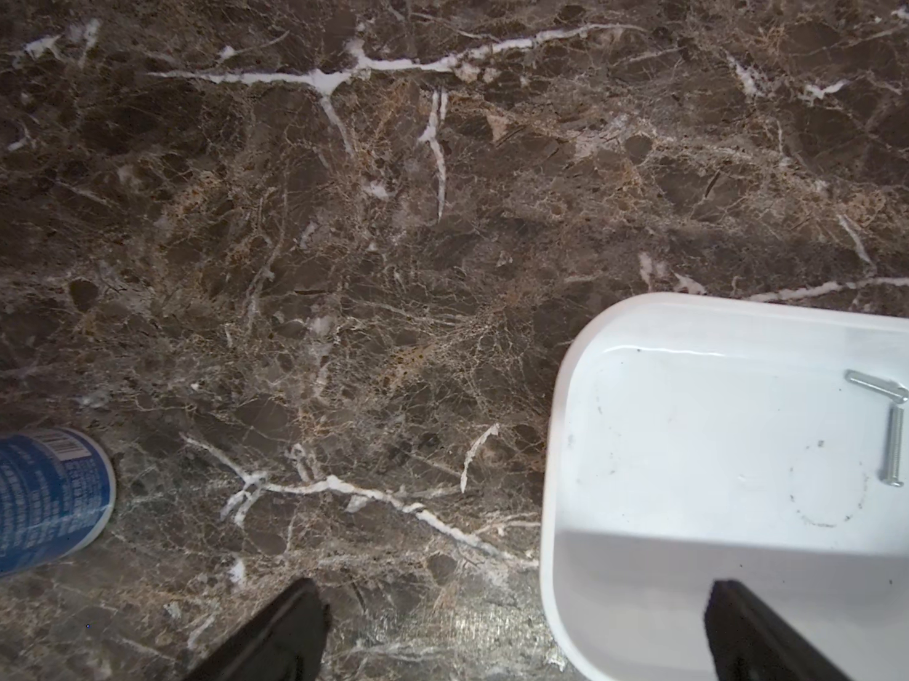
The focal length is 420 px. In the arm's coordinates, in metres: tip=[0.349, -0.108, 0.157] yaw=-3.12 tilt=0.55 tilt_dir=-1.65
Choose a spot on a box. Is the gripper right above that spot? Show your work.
Box: pixel (728, 442)
Where the gripper would land: (502, 482)
Error right in the image ≈ 0.131 m
Error up in the image ≈ 0.020 m
Image right, in the arm's axes = (cos(yaw), sin(yaw)) = (cos(-3.12), sin(-3.12)) = (-1.000, -0.022)
Image up, in the arm's axes = (-sin(yaw), cos(yaw)) = (0.022, -1.000)
Move = error right × image right + error up × image up = 0.131 × (-1.000, -0.022) + 0.020 × (0.022, -1.000) = (-0.131, -0.023) m
Goal = tip + move = (0.349, -0.108) + (-0.131, -0.023) = (0.218, -0.131) m
Length of the move = √((-0.131)² + (-0.023)²) = 0.133 m
Lined up (within 0.02 m)? 0.133 ≥ 0.02, so no
